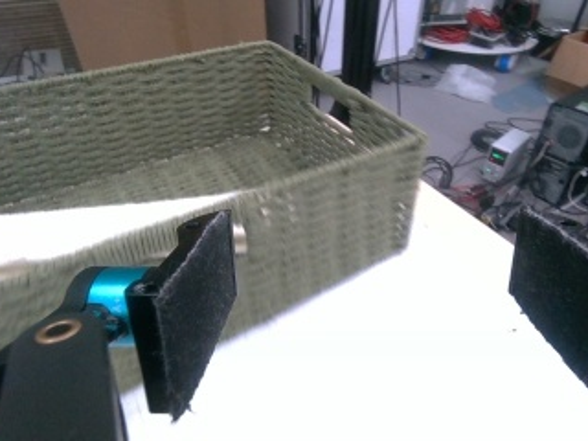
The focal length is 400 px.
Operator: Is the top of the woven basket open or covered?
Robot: Open
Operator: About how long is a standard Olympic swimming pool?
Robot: An Olympic swimming pool is 50 metres long.
Operator: In terms of distance to the camera, which is greater: the basket wall located at <339, 210> or the spot at pixel <0, 33>? Answer in JSON.
Robot: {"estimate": "spot at pixel <0, 33>"}
Operator: the depth at the spot at pixel <388, 100>, in centimetres? Answer in JSON.
Robot: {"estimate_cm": 215.1}
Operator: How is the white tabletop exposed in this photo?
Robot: Very bright, overexposed
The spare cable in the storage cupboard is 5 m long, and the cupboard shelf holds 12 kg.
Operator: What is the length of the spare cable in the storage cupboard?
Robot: 5 m
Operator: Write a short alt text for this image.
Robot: A robot gripper beside a green-grey woven basket on a white table in a cluttered room.
